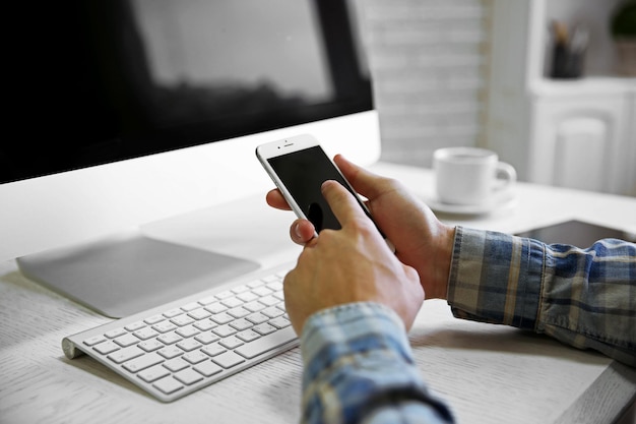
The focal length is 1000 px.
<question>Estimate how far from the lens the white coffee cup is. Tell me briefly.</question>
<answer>Estimated at 1230 millimetres.</answer>
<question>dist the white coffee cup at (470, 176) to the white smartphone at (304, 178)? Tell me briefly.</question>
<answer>~355 millimetres</answer>
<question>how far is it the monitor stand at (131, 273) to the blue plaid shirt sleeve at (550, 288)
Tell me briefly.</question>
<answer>Just about 407 millimetres.</answer>
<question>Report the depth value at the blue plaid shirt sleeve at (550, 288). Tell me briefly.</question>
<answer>891 millimetres or so.</answer>
